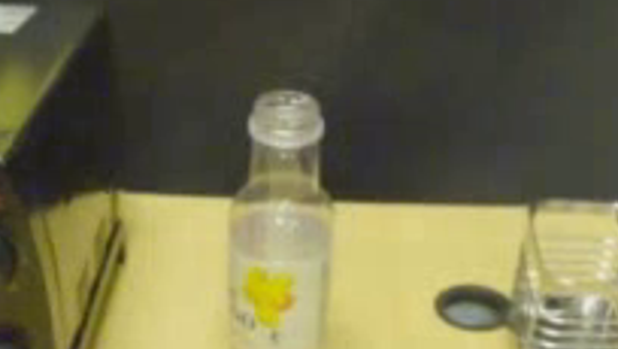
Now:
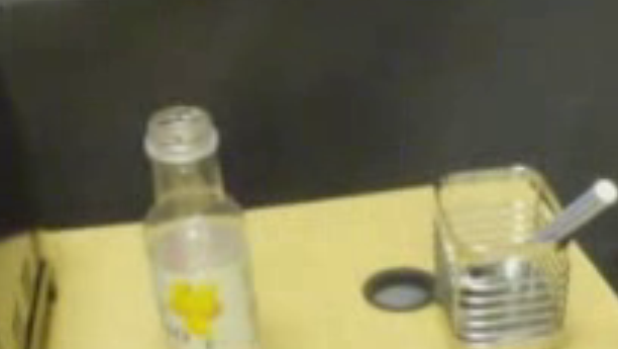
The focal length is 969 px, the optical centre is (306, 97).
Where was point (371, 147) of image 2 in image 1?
[468, 157]
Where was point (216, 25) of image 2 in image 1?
[334, 11]
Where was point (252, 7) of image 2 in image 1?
out of view
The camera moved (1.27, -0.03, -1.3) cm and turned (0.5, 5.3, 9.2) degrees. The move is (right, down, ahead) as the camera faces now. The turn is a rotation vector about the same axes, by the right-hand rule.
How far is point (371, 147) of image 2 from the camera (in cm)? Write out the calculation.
Match in image 1: (468, 157)
Lens distortion: too large to triangulate
Estimated depth ≈ 91.6 cm
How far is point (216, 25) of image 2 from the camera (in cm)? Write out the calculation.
Match in image 1: (334, 11)
Lens distortion: too large to triangulate
Estimated depth ≈ 85.3 cm
